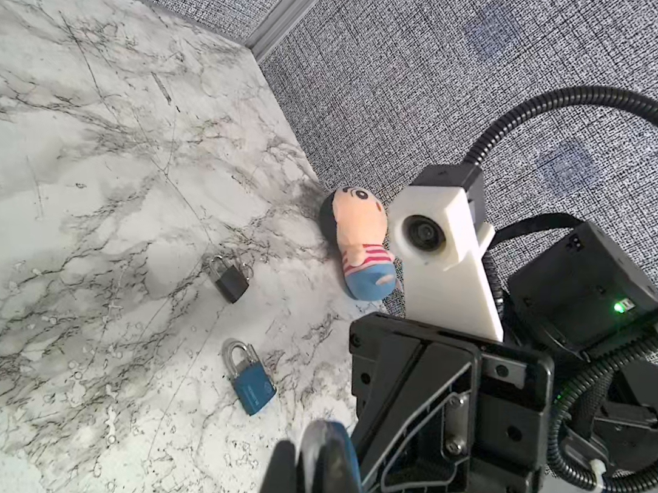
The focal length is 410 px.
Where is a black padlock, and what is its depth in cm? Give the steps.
Pixel: (229, 276)
Opposite edges: (213, 257), (241, 295)
Apparent size = sqrt((241 - 213)^2 + (295 - 257)^2) = 47 px
Physical size: about 5.0 cm
Depth = focal length * physical size / apparent size = 410 * 5.0 / 47 = 43.6 cm
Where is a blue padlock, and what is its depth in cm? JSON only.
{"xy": [253, 385], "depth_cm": 37.8}
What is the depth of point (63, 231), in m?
0.324
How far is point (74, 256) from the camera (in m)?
0.321
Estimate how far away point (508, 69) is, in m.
0.640
